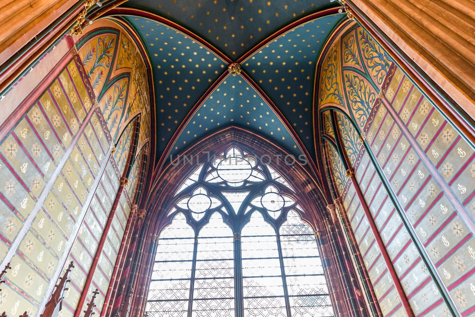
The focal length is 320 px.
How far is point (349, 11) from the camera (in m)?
7.125
